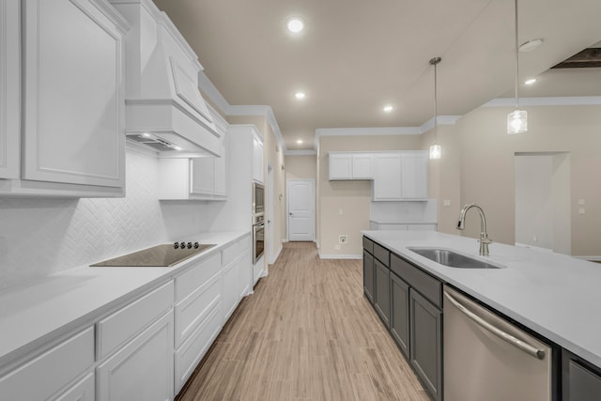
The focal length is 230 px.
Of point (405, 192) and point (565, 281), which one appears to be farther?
point (405, 192)

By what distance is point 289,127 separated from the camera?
527 cm

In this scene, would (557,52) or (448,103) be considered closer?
(557,52)

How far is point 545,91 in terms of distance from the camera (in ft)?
13.5

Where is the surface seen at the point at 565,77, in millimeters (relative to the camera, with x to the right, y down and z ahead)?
(4144, -1921, 3617)

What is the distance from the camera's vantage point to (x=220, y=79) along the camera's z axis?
3113mm

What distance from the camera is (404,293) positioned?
5.99 ft

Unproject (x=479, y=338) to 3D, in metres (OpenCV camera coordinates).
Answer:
(0.81, 0.63, 1.05)

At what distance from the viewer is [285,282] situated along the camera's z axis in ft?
12.5

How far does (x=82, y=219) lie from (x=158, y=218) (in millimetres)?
813

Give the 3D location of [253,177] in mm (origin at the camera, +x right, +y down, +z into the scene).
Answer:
(-701, -333, 3422)

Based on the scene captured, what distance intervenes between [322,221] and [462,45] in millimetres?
3808

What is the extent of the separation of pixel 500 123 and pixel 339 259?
424 centimetres

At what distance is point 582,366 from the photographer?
2.19ft

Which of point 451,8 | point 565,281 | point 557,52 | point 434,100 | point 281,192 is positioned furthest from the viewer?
point 281,192

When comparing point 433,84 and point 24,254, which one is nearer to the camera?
point 24,254

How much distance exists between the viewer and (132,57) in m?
1.41

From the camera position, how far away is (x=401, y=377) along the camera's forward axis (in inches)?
67.3

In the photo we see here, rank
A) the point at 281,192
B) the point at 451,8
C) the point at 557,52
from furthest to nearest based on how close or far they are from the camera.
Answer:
the point at 281,192 > the point at 557,52 > the point at 451,8

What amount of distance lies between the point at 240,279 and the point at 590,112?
7080 millimetres

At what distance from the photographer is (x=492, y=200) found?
461cm

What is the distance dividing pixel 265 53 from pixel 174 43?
1101 mm

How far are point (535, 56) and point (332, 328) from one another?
382 cm
